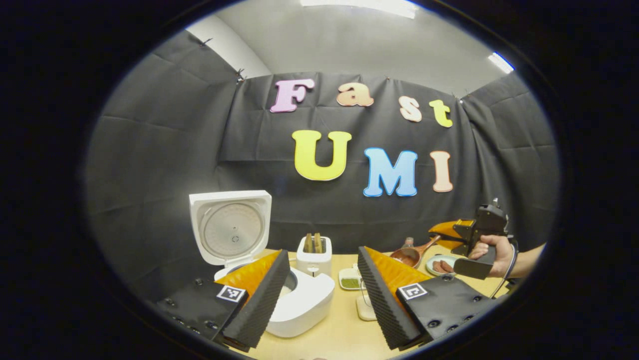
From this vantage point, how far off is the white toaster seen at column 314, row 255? It's about 53.9 centimetres away.
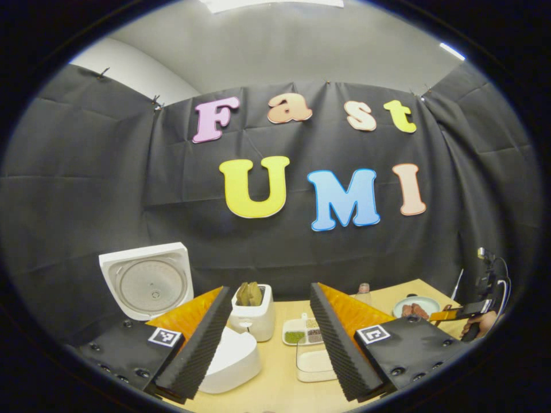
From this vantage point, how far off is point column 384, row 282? It's about 80.5 centimetres away.
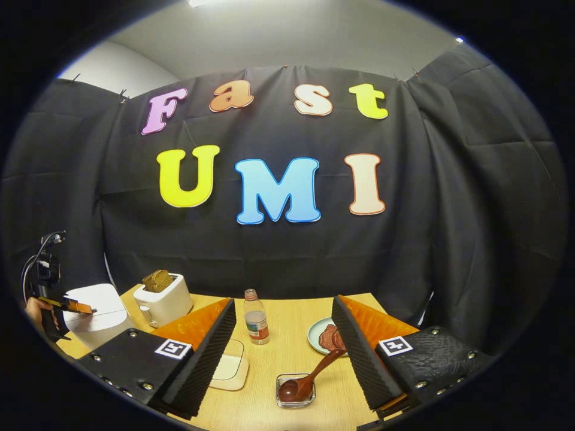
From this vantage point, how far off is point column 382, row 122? It's about 78.3 centimetres away.
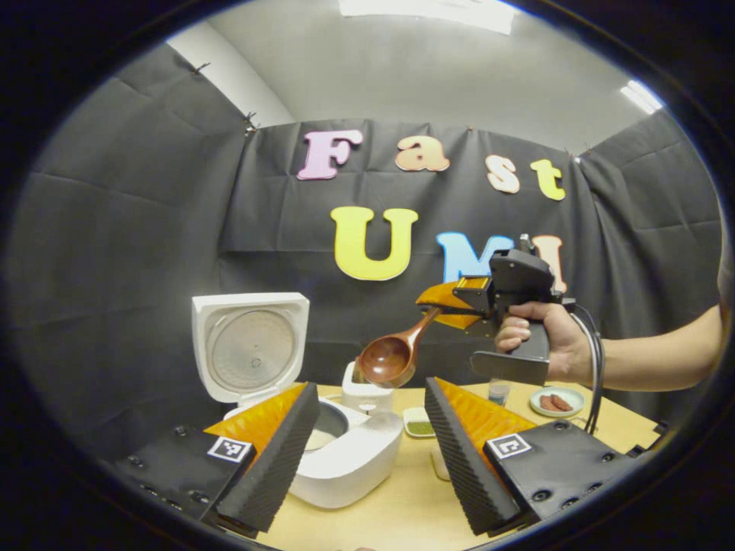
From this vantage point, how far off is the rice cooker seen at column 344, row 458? It's about 25.6 centimetres away.
